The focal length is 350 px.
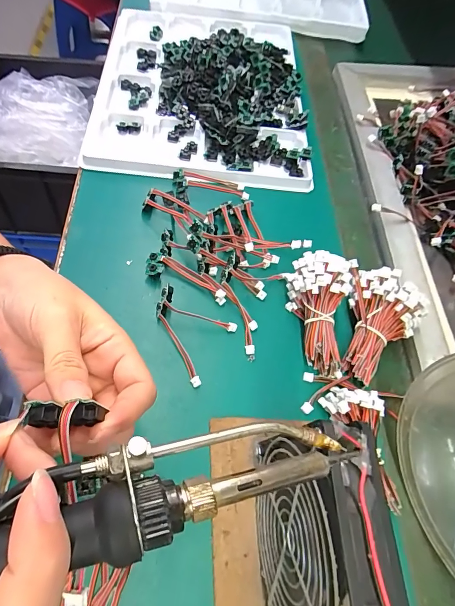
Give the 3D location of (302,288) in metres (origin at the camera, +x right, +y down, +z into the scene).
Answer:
(0.063, -0.012, 0.337)

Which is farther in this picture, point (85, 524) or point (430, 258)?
point (430, 258)

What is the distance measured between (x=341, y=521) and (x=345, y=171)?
423mm

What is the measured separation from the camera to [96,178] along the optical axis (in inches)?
15.86

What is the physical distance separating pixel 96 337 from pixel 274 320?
8.76 inches

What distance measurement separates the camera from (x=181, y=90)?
470 millimetres

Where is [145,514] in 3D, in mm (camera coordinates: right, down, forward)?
(-25, 62, 96)

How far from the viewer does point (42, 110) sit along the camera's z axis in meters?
0.770

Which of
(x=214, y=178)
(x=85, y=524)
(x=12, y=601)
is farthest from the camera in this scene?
(x=214, y=178)

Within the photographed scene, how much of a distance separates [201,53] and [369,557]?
0.600 m

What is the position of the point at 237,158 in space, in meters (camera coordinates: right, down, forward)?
(0.005, -0.177, 0.448)

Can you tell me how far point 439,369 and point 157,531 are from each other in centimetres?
23.8

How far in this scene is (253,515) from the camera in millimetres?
266

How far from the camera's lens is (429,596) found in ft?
0.887

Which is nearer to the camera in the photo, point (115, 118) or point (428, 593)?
point (428, 593)

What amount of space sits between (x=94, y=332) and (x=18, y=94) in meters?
0.876

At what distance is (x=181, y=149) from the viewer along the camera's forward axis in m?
0.443

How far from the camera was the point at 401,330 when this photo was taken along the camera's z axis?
0.345 metres

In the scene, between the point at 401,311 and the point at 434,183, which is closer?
the point at 401,311

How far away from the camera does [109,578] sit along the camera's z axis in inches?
8.71

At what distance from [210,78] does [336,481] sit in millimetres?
501

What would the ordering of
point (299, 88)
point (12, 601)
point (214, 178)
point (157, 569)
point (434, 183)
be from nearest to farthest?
point (12, 601) → point (157, 569) → point (214, 178) → point (434, 183) → point (299, 88)

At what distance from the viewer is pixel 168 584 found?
0.765 ft
